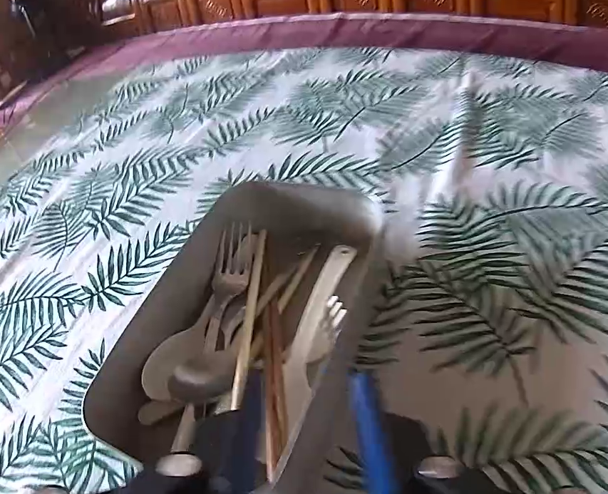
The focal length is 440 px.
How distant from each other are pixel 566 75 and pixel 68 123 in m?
0.774

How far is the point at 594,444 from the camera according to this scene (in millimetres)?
190

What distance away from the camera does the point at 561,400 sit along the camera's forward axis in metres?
0.215

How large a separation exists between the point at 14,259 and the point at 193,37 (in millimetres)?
1079

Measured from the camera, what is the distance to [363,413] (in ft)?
0.329

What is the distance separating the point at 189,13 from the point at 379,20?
2.329 ft

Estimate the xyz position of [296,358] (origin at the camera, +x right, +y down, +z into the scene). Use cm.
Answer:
(-0.5, 6.6, 25.4)

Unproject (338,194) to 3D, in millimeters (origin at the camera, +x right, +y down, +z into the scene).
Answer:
(24, -36, 299)

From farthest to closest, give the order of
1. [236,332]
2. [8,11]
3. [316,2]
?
[8,11] → [316,2] → [236,332]

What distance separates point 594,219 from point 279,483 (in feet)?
1.027

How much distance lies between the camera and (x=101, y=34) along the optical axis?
1.534 meters

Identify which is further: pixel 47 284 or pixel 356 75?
pixel 356 75

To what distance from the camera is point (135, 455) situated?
23.0 centimetres

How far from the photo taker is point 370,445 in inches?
3.45

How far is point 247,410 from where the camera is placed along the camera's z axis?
99 mm

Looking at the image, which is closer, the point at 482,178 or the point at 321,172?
the point at 482,178

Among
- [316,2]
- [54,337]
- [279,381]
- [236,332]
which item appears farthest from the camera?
[316,2]

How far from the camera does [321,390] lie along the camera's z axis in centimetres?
20.3

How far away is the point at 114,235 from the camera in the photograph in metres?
0.399

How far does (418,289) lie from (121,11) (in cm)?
170.7

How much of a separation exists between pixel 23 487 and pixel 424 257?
335mm

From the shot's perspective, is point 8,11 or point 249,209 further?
point 8,11

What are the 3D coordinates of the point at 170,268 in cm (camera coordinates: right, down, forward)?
(-8.5, 1.3, 27.3)
